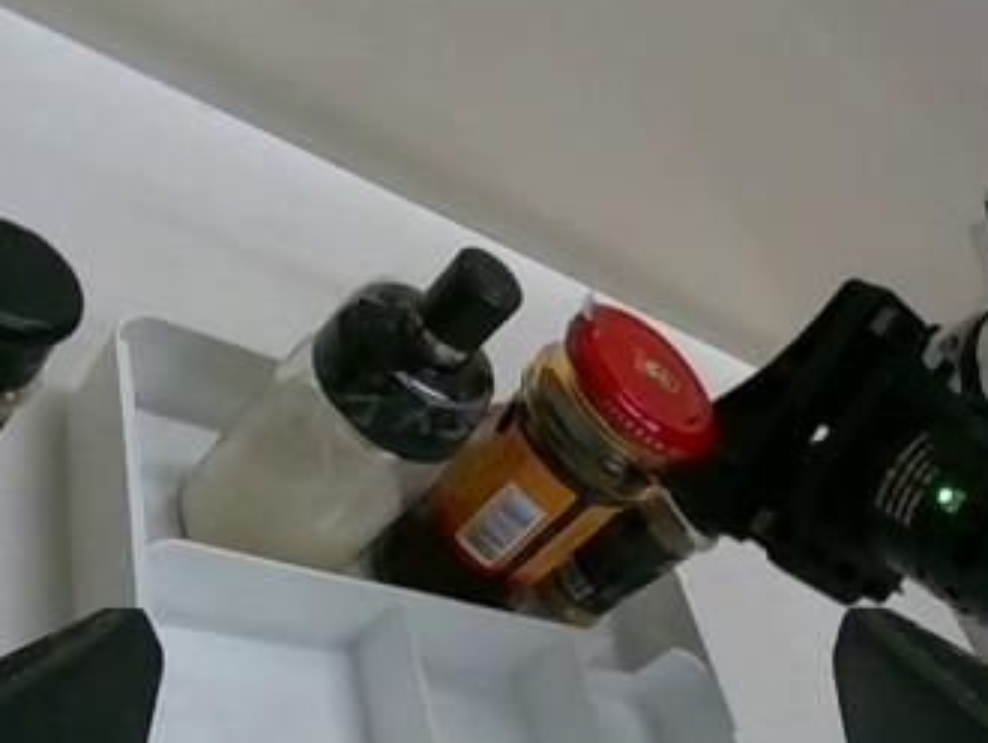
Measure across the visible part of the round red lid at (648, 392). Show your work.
Real size ≈ 6.3 cm
Edge pixels: (582, 315), (700, 454)
Size in pixels = sqrt((700 - 582)^2 + (454 - 315)^2) = 182 px
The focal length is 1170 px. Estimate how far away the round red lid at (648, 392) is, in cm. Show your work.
Distance from the camera = focal length * real size / size in pixels = 1170 * 6.3 / 182 = 40.5 cm
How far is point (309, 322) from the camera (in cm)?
53.8
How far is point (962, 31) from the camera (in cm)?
70.8
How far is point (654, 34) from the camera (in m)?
0.66
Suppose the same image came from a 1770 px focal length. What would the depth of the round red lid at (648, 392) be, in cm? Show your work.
Distance from the camera = focal length * real size / size in pixels = 1770 * 6.3 / 182 = 61.3 cm
